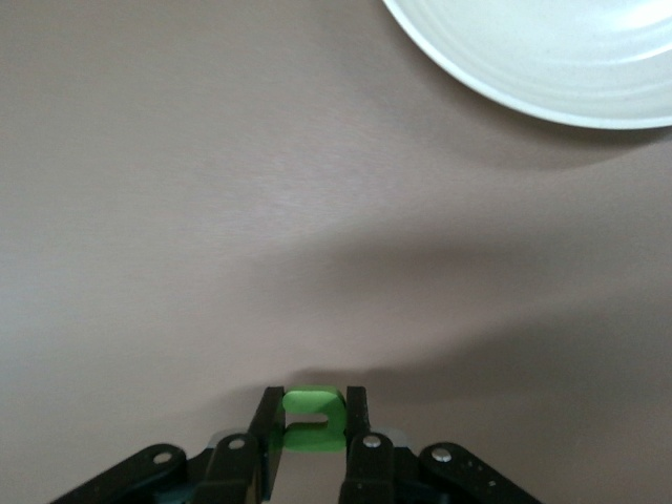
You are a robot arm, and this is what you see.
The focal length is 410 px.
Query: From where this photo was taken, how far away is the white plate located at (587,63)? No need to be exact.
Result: 16 cm.
